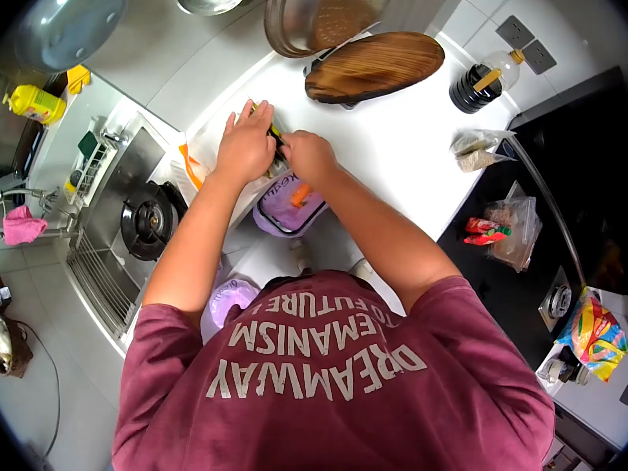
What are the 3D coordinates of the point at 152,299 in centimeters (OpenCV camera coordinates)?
(-20.0, 7.9, 24.3)

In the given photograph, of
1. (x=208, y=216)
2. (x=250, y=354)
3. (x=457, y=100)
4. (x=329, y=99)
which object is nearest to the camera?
(x=250, y=354)

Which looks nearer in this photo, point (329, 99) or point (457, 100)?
point (329, 99)

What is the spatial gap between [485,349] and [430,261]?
0.13m

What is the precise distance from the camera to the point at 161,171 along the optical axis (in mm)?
717

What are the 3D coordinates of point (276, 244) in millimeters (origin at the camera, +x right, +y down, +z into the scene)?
(-192, 46, 1231)

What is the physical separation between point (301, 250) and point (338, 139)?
2.586 ft

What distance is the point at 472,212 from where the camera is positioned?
1.807 ft

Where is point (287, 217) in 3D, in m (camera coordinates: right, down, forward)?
(-0.081, -0.055, 0.724)

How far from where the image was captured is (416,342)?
204mm

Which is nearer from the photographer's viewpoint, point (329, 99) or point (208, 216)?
point (208, 216)

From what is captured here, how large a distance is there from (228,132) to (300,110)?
0.855 ft

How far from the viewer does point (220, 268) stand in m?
1.15

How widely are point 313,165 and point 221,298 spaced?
97.3 centimetres

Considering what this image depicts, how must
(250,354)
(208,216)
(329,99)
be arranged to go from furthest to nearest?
1. (329,99)
2. (208,216)
3. (250,354)

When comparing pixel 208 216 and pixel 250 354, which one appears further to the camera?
pixel 208 216

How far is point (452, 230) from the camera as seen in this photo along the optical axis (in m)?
0.58

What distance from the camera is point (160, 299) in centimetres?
24.5

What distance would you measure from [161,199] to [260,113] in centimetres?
45.9

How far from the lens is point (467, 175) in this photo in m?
0.55

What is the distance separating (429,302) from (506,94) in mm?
737

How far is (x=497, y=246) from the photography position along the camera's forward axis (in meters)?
0.51

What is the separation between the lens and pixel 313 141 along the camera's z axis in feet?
1.21
